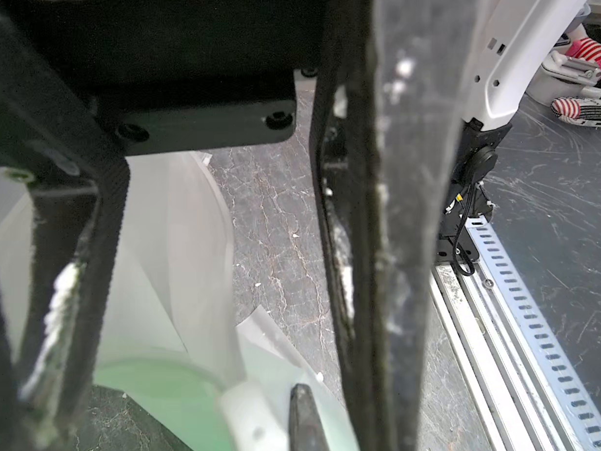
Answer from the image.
Who's farther from the camera here, pixel (548, 304) or pixel (487, 429)? Tell me briefly. Answer: Probably pixel (548, 304).
Please determine how far apart pixel (523, 145) and pixel (552, 88) are. (in inches) Tell me briefly. Answer: About 7.9 inches, straight-line.
is pixel (562, 224) more distant from the lens than pixel (467, 394) Answer: Yes.
